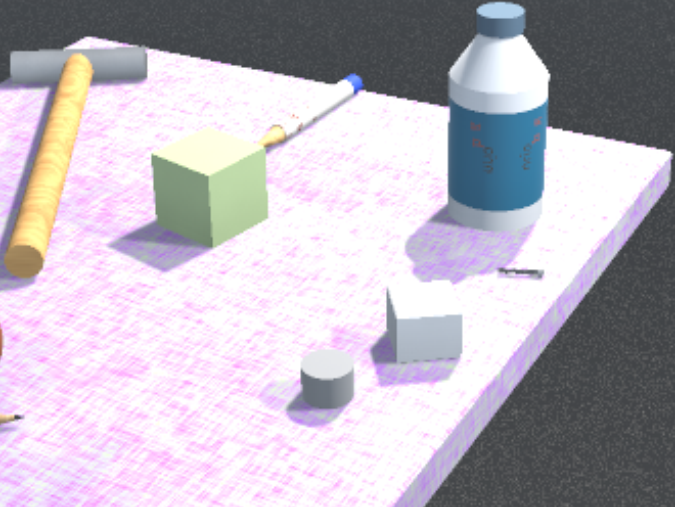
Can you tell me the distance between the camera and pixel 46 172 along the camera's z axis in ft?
3.270

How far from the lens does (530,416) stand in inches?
86.99

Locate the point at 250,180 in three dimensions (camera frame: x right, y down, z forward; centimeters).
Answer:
(-5.7, -4.8, 96.0)

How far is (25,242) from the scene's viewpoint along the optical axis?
0.912 metres

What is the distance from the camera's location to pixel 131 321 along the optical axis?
87.7 centimetres

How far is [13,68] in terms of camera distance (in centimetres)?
118.2

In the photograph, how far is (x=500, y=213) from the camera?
37.74 inches

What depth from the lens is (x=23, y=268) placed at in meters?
0.919

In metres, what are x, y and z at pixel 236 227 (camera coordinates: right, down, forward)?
(-0.067, -0.017, 0.964)

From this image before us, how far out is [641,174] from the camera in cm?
103.2

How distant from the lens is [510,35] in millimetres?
916
